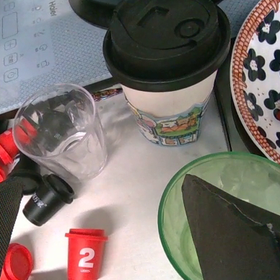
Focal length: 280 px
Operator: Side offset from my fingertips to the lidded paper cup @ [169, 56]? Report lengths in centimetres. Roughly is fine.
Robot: 5 to the right
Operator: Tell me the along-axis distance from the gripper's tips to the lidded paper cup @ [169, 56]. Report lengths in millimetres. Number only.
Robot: 74
